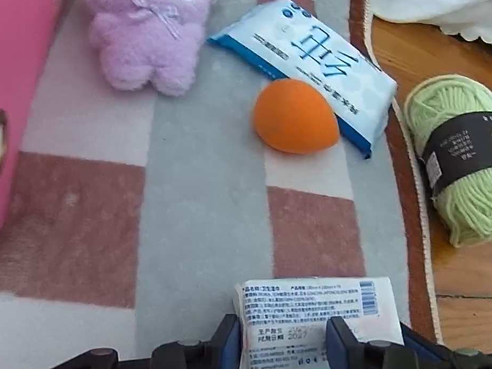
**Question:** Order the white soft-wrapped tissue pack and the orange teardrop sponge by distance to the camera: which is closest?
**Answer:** white soft-wrapped tissue pack

